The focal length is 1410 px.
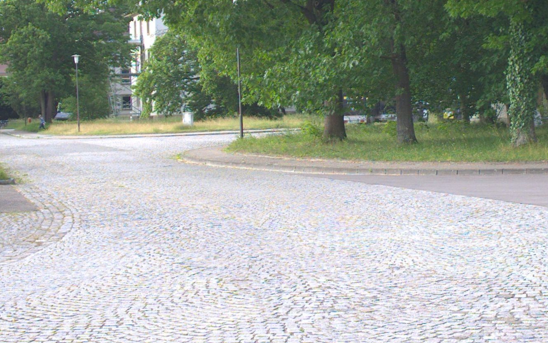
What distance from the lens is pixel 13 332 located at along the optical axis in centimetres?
964

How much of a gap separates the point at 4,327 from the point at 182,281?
2596 mm

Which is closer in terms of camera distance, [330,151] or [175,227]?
[175,227]

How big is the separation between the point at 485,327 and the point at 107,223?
1158 centimetres

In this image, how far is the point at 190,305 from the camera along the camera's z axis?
34.8 ft

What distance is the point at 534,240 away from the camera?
1483 cm

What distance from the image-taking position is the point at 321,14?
42.2 meters

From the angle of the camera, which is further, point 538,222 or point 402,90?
point 402,90

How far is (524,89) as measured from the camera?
3257 centimetres

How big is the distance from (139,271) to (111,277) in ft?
1.35

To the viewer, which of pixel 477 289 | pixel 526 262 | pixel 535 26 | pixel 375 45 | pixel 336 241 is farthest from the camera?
pixel 375 45

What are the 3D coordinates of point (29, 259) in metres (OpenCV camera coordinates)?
(-2.79, 0.99, 16.17)

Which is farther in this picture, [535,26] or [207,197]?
[535,26]

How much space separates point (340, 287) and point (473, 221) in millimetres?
6313

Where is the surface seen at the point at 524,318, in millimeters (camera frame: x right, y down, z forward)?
(1691, 986, 9507)

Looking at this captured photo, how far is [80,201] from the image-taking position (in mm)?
24603

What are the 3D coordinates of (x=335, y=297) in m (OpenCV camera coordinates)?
(0.47, 0.95, 10.71)

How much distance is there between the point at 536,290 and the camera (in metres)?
10.8

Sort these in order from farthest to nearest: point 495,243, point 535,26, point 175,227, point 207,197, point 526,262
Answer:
point 535,26 > point 207,197 > point 175,227 > point 495,243 > point 526,262

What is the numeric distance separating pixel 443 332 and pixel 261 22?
3583 cm

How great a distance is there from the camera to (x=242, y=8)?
132ft

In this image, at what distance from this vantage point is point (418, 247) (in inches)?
575

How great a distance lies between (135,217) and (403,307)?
1069 centimetres
